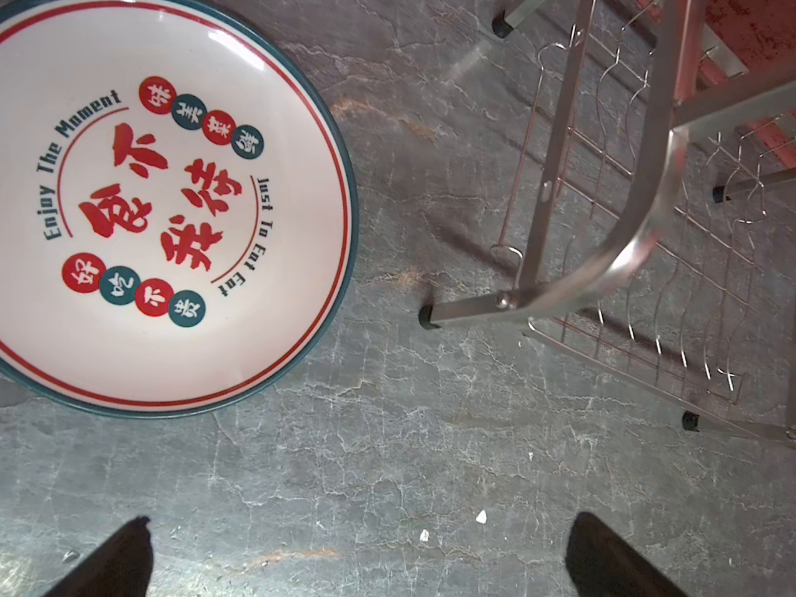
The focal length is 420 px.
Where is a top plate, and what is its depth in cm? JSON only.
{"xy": [129, 190], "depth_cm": 21.1}
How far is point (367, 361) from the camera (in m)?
0.27
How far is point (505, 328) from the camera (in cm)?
32.2
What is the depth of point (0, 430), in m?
0.19
